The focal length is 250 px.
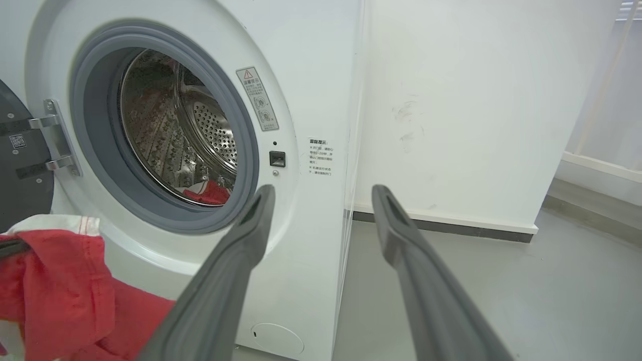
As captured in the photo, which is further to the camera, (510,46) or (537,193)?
(537,193)

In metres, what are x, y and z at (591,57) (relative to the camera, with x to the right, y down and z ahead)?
(0.799, -0.352, 0.674)

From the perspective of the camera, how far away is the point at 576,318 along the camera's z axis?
643mm

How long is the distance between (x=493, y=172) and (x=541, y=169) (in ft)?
0.499

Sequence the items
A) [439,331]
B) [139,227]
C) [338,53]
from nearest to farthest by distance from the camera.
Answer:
[439,331] < [338,53] < [139,227]

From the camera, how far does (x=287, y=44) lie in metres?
0.269

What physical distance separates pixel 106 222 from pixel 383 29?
2.910 ft

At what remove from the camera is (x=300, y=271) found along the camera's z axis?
0.408m

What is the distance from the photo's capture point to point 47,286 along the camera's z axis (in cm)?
20.0

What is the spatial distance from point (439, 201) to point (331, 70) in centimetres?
83.4

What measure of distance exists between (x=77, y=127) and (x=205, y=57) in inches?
11.60

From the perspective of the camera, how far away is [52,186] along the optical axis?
42.5 centimetres

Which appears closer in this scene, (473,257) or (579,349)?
(579,349)

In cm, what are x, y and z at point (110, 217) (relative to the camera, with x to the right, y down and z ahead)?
(-42.1, 8.1, 48.6)

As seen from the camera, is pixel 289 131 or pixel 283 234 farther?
pixel 283 234

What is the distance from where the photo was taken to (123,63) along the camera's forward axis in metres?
0.415

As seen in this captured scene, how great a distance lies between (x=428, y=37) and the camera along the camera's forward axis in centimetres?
75.0

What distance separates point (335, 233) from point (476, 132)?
72.3 cm

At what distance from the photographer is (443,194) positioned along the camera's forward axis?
0.928m

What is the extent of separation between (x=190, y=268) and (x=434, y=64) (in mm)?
869

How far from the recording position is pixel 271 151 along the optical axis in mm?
346

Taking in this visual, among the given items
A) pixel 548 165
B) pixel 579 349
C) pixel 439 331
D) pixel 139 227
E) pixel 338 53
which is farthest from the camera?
pixel 548 165

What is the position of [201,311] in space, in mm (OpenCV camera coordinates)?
(-30, 34, 61)
